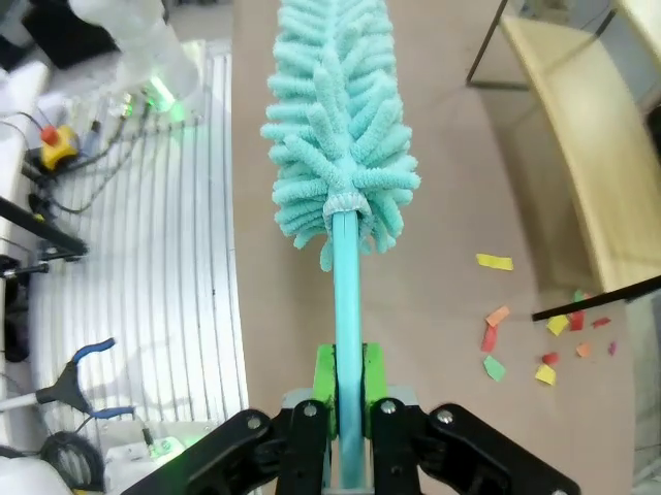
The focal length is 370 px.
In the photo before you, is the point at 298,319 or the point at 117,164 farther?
the point at 117,164

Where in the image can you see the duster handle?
(347, 308)

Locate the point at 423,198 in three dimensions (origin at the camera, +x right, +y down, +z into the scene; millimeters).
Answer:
(135, -79, 506)

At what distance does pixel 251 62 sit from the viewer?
572 millimetres

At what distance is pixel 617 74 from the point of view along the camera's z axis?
0.388 m

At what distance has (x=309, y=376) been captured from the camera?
448 mm

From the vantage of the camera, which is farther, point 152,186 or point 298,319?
point 152,186

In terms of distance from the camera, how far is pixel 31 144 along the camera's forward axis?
631 millimetres

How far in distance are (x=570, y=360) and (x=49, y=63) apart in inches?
105.55

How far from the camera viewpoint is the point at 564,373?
441 mm

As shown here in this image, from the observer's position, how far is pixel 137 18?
0.467 meters

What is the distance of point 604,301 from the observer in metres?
0.309

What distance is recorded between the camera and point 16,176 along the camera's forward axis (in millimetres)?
575

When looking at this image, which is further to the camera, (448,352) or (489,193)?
(489,193)

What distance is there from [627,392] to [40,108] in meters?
1.441

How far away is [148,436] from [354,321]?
0.550m

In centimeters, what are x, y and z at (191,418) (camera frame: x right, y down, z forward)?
(-22.9, 27.5, 55.8)

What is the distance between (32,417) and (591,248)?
953 millimetres
